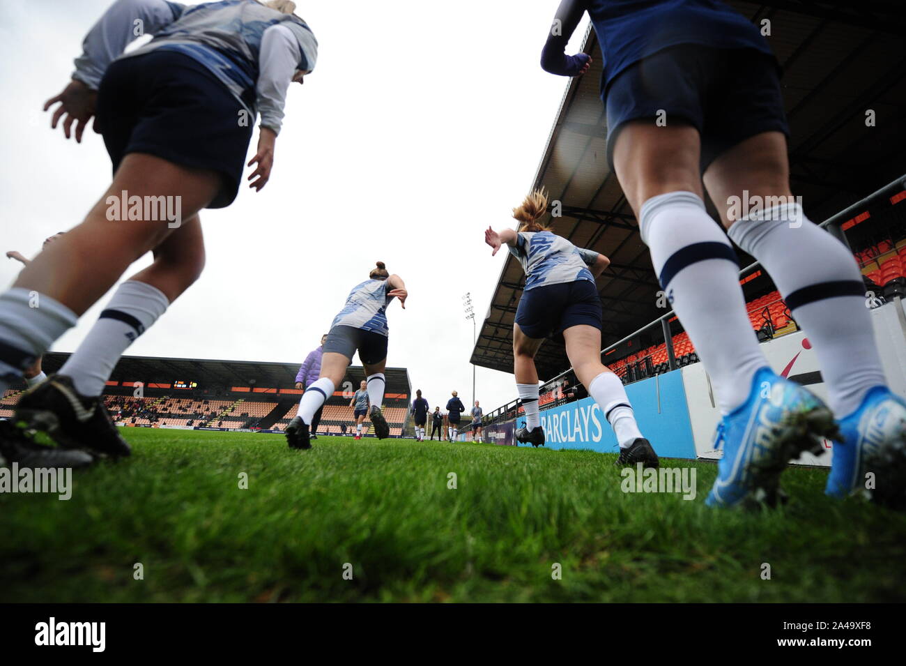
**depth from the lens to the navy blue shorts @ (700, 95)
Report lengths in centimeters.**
99.1 cm

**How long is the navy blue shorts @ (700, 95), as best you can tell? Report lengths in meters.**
0.389 m

